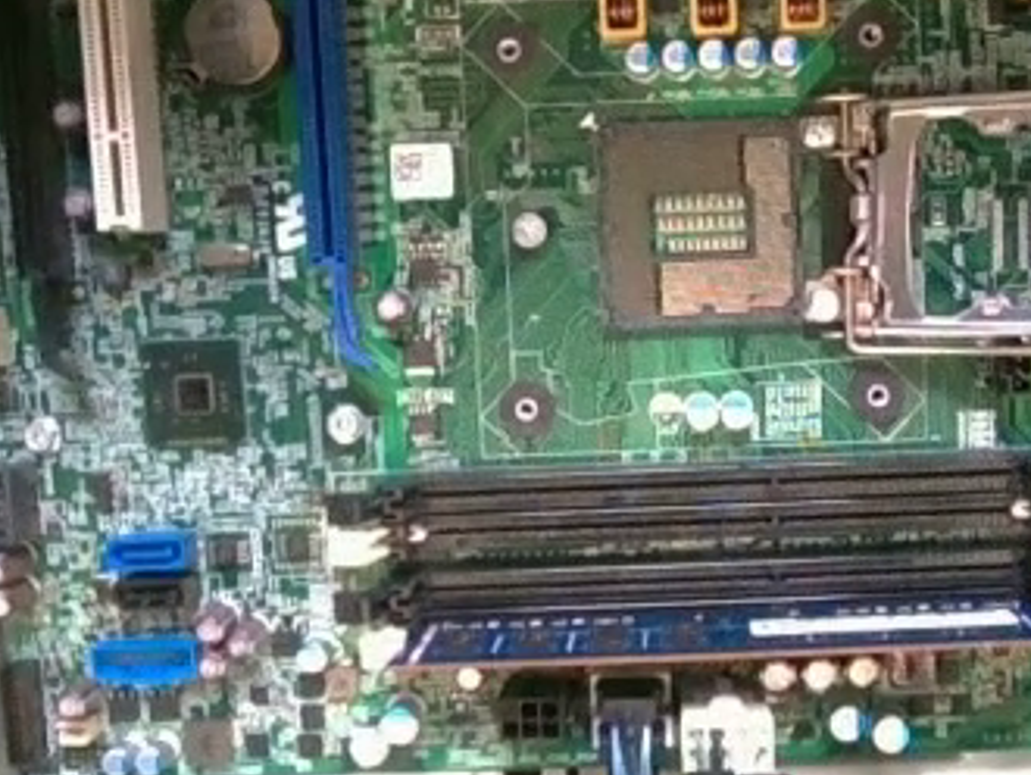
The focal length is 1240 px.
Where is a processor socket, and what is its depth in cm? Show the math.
Position in the image: (710, 235)
Endpoints: (697, 122), (702, 328)
Apparent size = √((702 - 697)² + (328 - 122)²) = 206 px
Actual size ≈ 4.3 cm
Depth = focal length × actual size / apparent size = 1240 × 4.3 / 206 = 25.9 cm
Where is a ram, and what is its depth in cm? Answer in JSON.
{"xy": [726, 632], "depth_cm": 25.3}
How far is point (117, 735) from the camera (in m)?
0.277
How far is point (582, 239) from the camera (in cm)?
26.3
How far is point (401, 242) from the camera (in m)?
0.264
